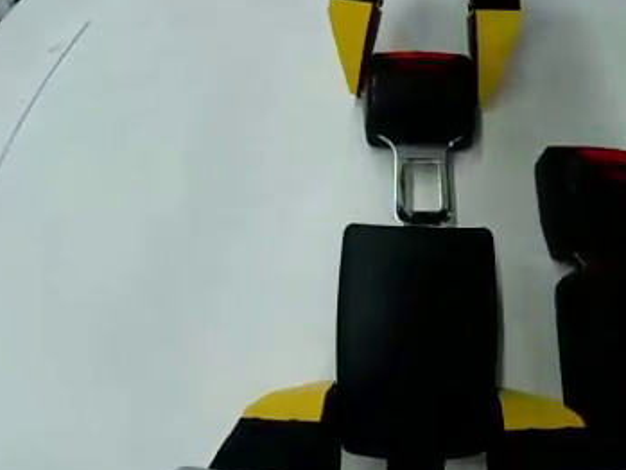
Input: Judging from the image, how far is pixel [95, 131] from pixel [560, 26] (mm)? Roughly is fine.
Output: 336 mm
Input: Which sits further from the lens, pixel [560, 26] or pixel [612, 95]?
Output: pixel [560, 26]
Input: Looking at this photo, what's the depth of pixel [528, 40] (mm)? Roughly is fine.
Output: 190 mm
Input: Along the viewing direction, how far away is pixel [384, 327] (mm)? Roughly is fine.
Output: 110 mm
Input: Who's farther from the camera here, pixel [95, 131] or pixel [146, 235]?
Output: pixel [95, 131]
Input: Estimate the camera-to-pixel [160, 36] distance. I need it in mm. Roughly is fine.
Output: 266 mm
